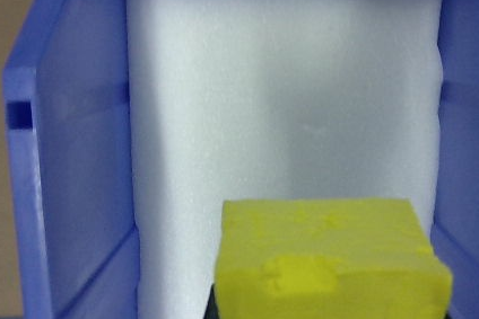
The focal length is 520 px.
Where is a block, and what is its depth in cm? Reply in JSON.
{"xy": [332, 285], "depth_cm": 12.8}
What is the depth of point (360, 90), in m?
0.30
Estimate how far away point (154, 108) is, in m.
0.30
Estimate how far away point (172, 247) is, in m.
0.32
